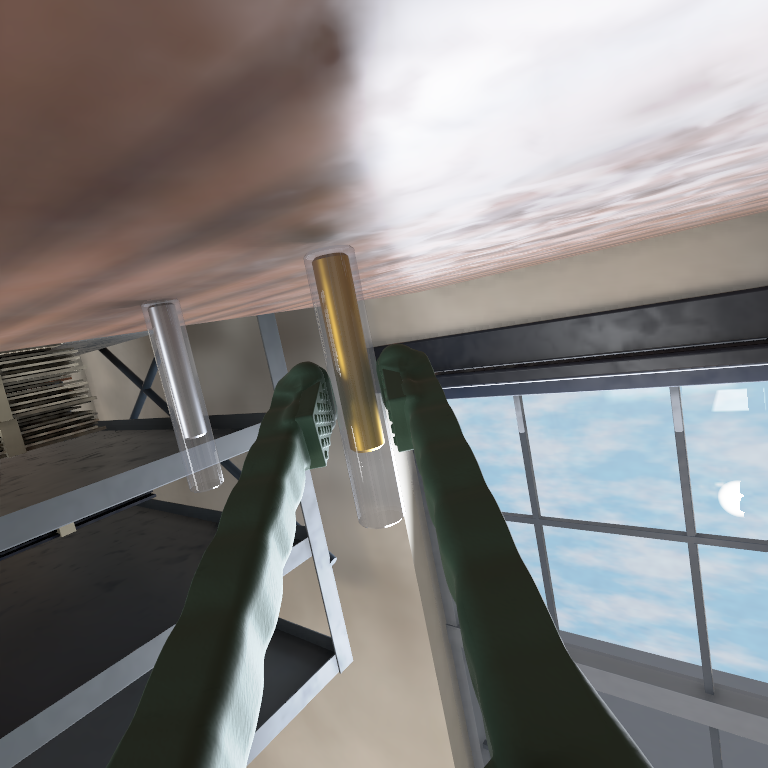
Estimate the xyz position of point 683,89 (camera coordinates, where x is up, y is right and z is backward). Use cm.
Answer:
(5.5, 5.6, -8.9)

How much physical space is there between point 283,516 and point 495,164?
0.10m

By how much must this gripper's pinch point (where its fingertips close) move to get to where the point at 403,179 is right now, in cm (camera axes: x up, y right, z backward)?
(5.0, 1.5, 6.2)

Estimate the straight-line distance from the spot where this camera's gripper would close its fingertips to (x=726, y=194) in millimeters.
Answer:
253

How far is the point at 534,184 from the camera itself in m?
0.14

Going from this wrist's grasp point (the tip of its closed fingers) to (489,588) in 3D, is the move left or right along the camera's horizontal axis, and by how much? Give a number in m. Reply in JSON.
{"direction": "right", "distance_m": 0.026}

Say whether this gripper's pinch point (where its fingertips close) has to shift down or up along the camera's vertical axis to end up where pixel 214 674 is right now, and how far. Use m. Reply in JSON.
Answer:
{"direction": "down", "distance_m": 0.039}

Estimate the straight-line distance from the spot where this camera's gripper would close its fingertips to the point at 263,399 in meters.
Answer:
1.04

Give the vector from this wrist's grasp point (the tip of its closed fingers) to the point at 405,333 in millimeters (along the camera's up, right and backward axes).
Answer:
(94, 49, -695)

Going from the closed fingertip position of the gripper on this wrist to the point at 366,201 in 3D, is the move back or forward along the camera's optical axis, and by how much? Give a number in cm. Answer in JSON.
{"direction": "back", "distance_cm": 4.8}

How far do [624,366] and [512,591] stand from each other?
622 millimetres

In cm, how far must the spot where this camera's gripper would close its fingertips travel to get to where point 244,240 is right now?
6.3

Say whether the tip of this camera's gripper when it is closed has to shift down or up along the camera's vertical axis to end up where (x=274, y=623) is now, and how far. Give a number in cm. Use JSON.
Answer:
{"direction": "down", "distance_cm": 4.3}

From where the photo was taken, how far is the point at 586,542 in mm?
5494

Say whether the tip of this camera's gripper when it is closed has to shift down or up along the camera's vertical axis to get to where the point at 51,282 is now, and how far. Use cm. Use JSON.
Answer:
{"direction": "up", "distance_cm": 3.3}

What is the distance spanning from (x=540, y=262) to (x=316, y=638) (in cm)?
67.4

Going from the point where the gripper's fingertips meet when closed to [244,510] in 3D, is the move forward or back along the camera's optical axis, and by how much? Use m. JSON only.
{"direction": "back", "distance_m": 0.072}

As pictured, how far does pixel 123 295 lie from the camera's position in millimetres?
200

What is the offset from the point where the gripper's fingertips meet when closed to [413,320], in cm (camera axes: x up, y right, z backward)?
(11.6, 6.3, -67.8)

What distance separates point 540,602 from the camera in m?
0.07
